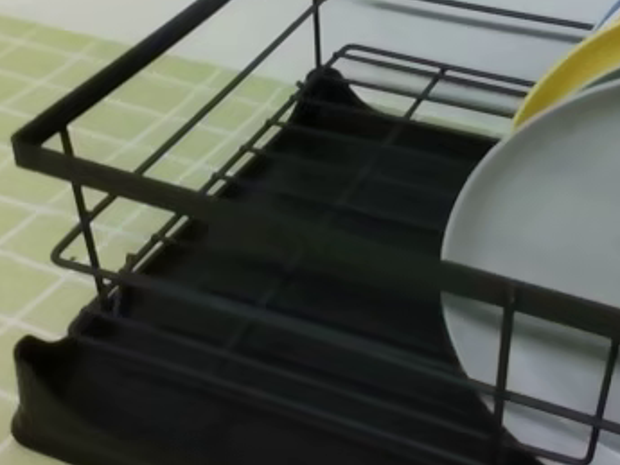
Of the two, point (579, 239) and point (175, 60), the farther is point (175, 60).
Of point (281, 88) and point (311, 270), the camera is farther from point (281, 88).
The straight-line distance between point (561, 185) and point (175, 60) is 14.9 inches.
